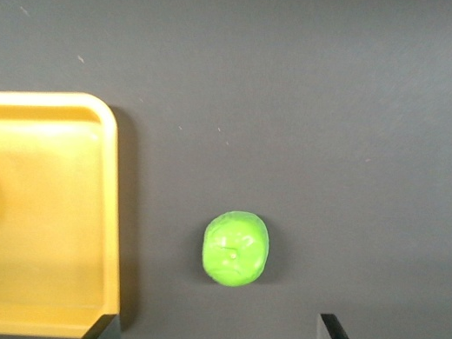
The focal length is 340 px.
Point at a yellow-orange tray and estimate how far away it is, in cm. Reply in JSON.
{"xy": [36, 262], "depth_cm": 39.3}
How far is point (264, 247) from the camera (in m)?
0.331
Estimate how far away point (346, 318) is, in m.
0.383
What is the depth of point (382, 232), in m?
0.371
